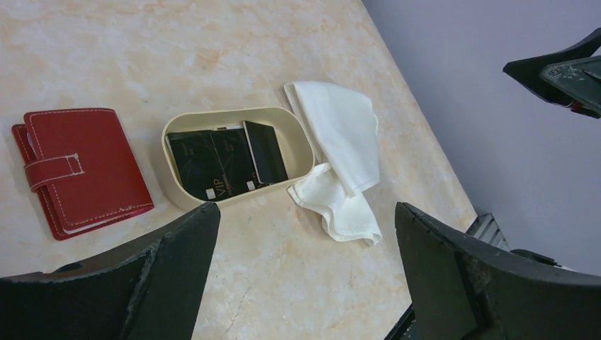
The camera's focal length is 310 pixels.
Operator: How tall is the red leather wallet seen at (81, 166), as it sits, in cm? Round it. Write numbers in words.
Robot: three centimetres
